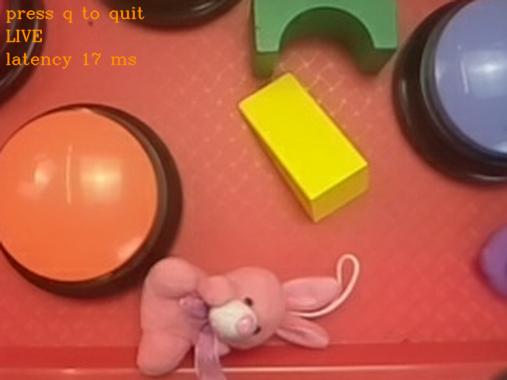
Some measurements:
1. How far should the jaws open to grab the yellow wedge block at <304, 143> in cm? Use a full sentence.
To grasp the yellow wedge block at <304, 143>, the gripper must open about 3.2 cm.
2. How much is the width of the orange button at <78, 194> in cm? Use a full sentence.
The width of the orange button at <78, 194> is 7.9 cm.
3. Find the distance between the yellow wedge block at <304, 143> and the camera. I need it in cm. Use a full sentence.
The range from the camera to the yellow wedge block at <304, 143> is 27.6 cm.
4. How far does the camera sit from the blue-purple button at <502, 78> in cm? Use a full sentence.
In this image, the depth of the blue-purple button at <502, 78> is roughly 26.2 cm.
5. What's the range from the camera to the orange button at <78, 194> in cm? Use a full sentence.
The camera sees the orange button at <78, 194> at a depth of 25.7 cm.
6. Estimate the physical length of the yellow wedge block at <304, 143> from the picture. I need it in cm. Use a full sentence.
The span of the yellow wedge block at <304, 143> along its longest direction is 6.6 cm.
